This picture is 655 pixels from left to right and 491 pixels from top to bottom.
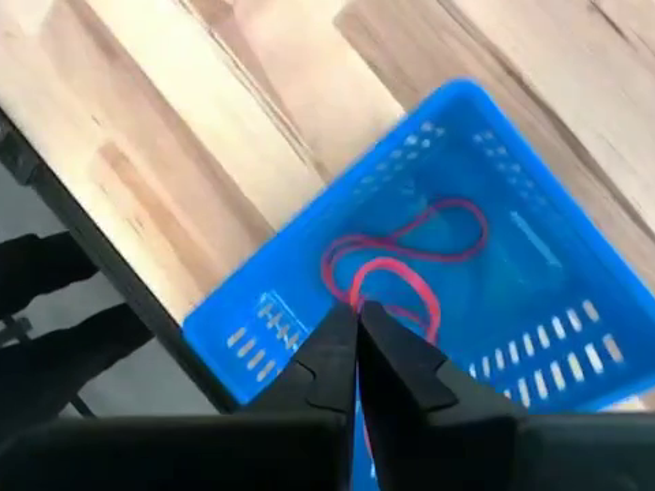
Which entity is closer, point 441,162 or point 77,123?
point 441,162

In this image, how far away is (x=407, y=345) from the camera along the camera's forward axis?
8.1cm

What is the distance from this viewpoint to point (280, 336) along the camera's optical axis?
0.23m

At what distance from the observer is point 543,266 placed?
7.65 inches

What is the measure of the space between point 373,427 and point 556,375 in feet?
0.37

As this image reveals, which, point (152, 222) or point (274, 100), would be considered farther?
point (152, 222)

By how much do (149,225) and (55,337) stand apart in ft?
2.62

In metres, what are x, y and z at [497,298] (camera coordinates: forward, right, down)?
(0.205, 0.078, 0.024)

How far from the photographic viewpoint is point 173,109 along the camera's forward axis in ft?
0.75

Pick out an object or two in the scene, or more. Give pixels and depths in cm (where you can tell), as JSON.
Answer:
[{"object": "blue basket", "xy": [528, 259], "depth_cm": 19.6}, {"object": "red rubber band", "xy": [399, 266]}]

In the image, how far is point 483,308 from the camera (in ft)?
0.68

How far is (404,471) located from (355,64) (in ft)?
0.56

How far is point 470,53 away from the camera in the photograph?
0.592 ft

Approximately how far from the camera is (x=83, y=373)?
893 mm

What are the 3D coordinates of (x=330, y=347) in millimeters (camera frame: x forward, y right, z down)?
(79, 1, 18)

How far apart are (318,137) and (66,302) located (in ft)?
4.57

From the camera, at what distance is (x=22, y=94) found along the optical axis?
0.26 meters

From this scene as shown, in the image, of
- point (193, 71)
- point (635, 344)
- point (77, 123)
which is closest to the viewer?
point (635, 344)
